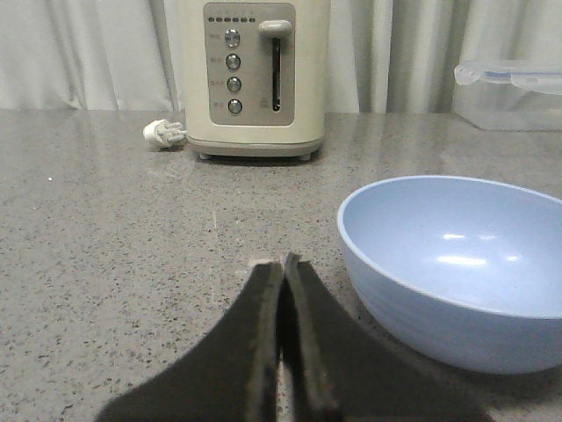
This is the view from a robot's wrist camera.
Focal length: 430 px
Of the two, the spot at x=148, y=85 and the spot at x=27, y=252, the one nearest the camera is the spot at x=27, y=252.
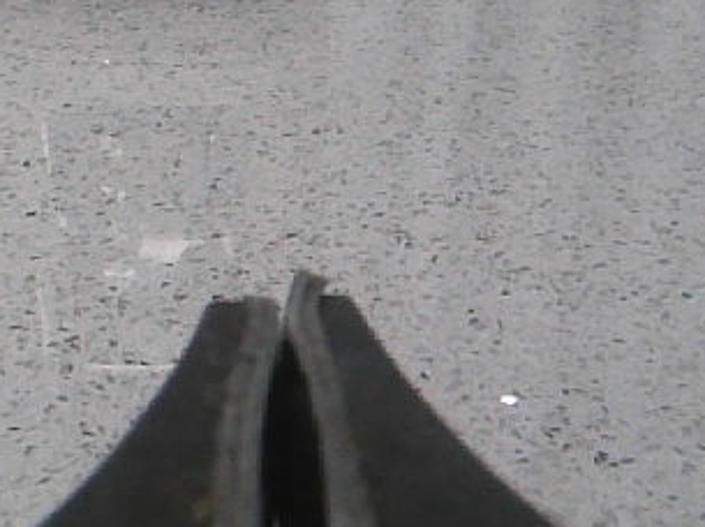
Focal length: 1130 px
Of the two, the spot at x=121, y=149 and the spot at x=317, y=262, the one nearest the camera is the spot at x=317, y=262.
